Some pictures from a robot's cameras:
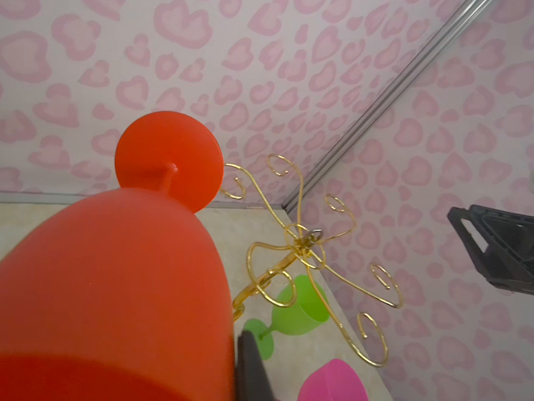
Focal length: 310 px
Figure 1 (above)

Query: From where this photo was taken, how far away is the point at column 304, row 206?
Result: About 105.7 cm
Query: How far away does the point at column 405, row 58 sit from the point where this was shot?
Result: About 79.5 cm
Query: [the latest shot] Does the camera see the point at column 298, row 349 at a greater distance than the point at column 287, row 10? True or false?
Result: True
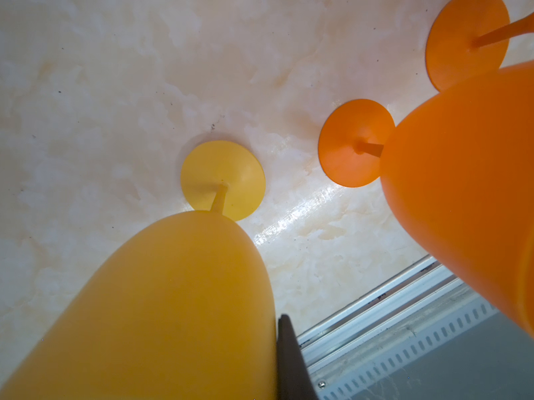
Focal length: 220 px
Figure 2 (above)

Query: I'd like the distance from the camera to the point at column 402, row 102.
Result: About 19.9 cm
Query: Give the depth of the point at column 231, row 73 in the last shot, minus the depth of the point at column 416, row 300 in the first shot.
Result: -65.4 cm
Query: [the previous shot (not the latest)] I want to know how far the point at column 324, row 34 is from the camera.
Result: About 61.5 cm
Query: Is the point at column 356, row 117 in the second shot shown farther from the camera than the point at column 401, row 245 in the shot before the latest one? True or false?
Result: False
